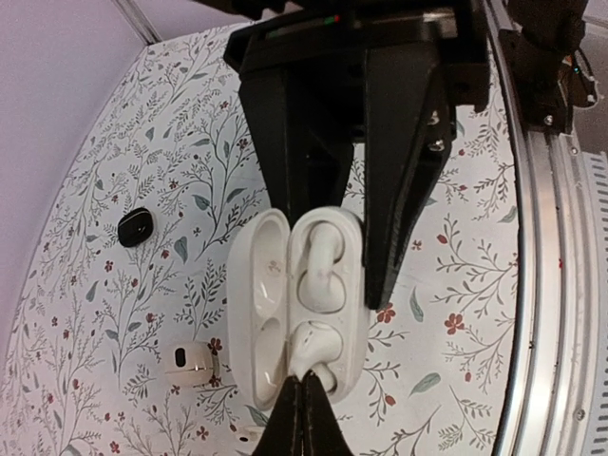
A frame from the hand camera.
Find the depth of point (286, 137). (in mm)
101 mm

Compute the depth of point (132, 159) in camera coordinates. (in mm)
453 mm

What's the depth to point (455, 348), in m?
0.244 m

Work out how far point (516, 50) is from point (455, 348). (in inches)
14.7 in

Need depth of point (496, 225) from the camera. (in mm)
275 mm

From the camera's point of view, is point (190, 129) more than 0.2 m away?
yes

